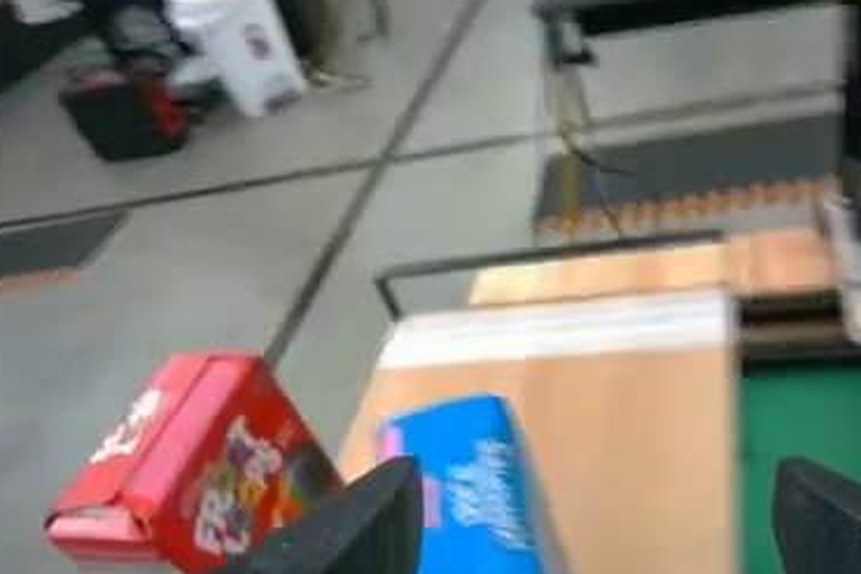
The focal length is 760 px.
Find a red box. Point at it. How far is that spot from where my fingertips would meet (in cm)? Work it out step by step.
Where the fingertips would meet: pixel (601, 489), depth ≈ 11.0 cm
Red box: pixel (211, 467), depth ≈ 22.7 cm
Ahead = object depth - fingertip depth = 22.7 - 11.0 = 11.7 cm
Right of the fingertips ≈ -10.7 cm
Down from the fingertips ≈ 1.4 cm
Distance = sqrt(ahead^2 + right^2 + down^2) = sqrt(11.7^2 + (-10.7)^2 + 1.4^2) = 15.9 cm
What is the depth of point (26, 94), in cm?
489.0
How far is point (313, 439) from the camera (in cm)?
27.4
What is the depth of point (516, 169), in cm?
261.6
